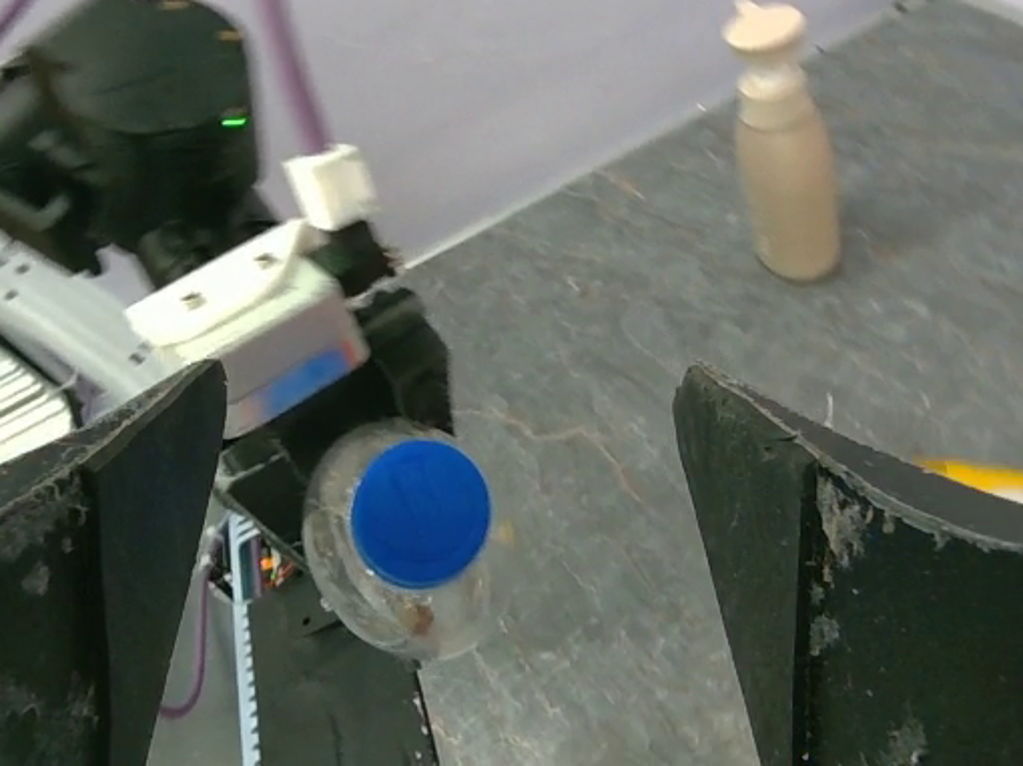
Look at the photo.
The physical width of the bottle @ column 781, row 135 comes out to 2.3 inches.
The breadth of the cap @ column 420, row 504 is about 1.1 inches.
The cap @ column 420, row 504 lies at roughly 6.5 inches from the camera.
